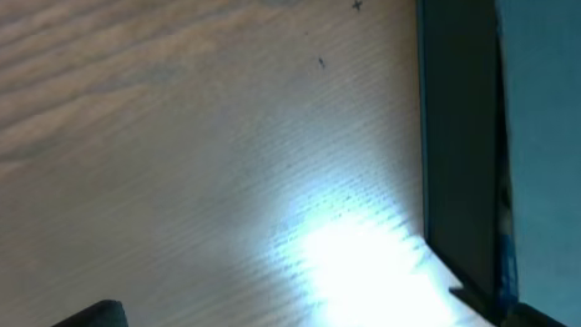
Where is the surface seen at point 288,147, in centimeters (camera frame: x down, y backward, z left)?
(-0.9, -25.3, 0.1)

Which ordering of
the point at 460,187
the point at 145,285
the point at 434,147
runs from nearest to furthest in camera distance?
the point at 460,187 → the point at 434,147 → the point at 145,285

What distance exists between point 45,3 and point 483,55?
0.22m

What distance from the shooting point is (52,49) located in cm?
23.1

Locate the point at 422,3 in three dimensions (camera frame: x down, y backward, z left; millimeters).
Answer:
(-94, -237, -77)

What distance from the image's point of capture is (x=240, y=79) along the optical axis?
24.2cm

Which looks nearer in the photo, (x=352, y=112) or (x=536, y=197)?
(x=536, y=197)

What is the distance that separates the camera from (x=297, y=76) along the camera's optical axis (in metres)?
0.24

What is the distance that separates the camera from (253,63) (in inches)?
9.46

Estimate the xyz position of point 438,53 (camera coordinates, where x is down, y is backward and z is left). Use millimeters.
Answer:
(-61, -222, -82)

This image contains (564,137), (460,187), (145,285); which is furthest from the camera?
(145,285)

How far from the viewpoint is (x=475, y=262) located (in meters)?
0.20

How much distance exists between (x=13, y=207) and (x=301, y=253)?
0.587ft

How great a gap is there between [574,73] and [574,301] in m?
0.11

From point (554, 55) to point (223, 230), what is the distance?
0.20 metres

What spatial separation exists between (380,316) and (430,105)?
0.15 metres

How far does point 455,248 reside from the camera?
226mm

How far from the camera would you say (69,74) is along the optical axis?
0.23 m

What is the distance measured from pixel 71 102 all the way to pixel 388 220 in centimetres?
20.7

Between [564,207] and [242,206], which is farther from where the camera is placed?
[242,206]

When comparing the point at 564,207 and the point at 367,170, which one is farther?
the point at 367,170

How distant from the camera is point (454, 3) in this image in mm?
196

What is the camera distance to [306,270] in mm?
274
